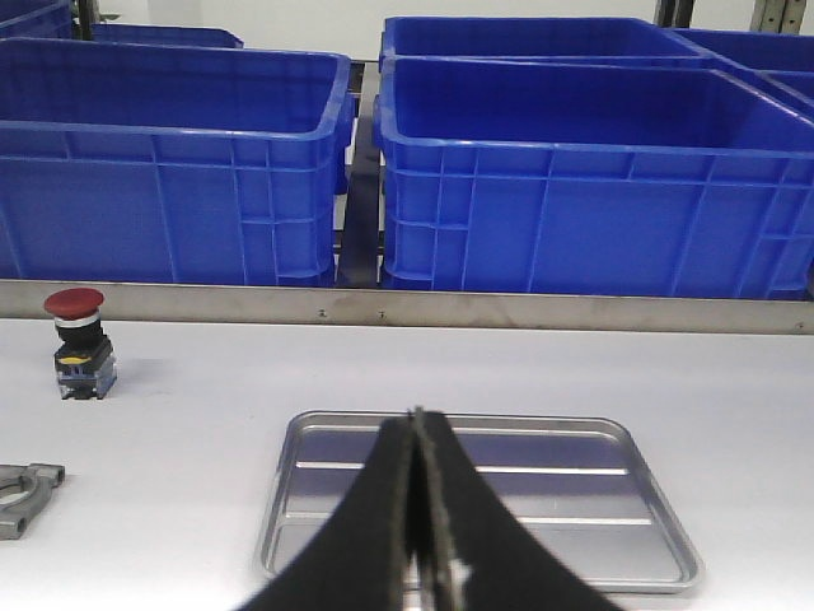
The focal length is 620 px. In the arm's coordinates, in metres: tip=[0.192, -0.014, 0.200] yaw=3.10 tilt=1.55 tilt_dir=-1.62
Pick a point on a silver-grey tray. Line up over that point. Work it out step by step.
Silver-grey tray: at (575, 480)
Going straight down, the gripper lands: below the picture
Error right in the picture ≈ 0.107 m
Error up in the picture ≈ 0.235 m
Picture right, in the arm's axes = (cos(yaw), sin(yaw)) = (cos(3.10), sin(3.10)) = (-0.999, 0.042)
Picture up, in the arm's axes = (-sin(yaw), cos(yaw)) = (-0.042, -0.999)
Move = error right × picture right + error up × picture up = 0.107 × (-0.999, 0.042) + 0.235 × (-0.042, -0.999) = (-0.117, -0.230) m
Goal = tip + move = (0.192, -0.014) + (-0.117, -0.230) = (0.075, -0.244) m
Distance to move = √((-0.117)² + (-0.230)²) = 0.258 m
Already lined up (within 0.02 m)? 0.258 ≥ 0.02, so no
